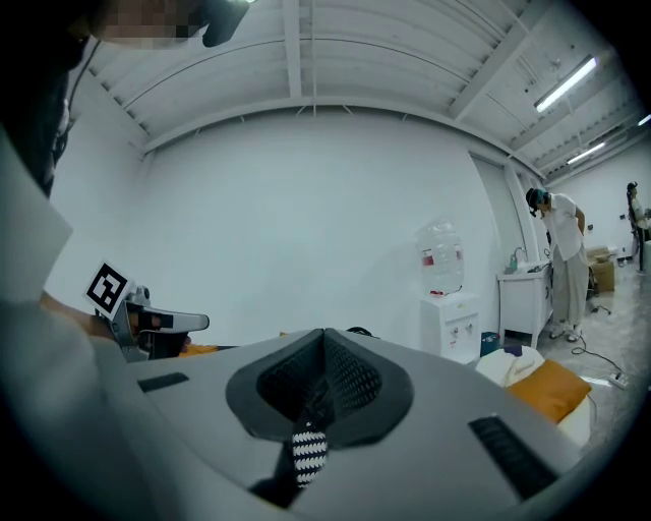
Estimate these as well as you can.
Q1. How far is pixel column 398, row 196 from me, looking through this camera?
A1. around 115.2 centimeters

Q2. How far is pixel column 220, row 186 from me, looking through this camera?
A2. around 109.9 centimeters

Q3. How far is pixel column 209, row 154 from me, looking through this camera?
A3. around 114.4 centimeters

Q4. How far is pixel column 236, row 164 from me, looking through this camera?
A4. around 113.3 centimeters

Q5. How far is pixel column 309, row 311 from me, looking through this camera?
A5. around 100.5 centimeters

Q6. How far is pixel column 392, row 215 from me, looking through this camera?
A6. around 112.6 centimeters

